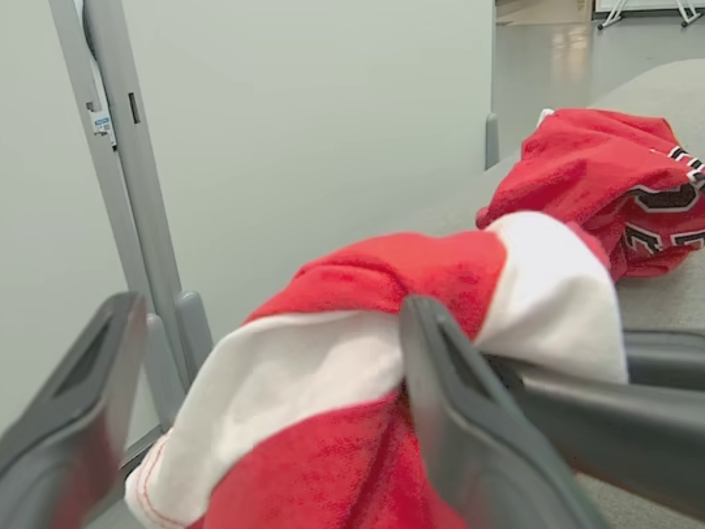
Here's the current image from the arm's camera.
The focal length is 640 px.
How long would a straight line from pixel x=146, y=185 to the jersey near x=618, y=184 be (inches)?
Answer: 20.1
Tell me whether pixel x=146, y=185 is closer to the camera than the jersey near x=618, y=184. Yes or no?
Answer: No
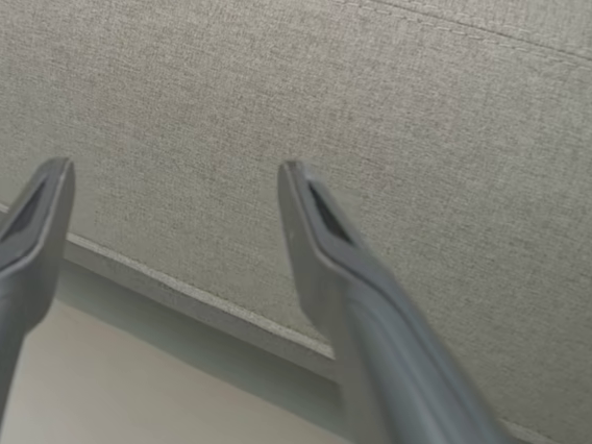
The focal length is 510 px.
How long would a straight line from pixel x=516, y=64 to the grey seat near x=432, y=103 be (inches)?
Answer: 1.5
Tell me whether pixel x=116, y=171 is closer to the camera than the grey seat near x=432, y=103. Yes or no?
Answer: No
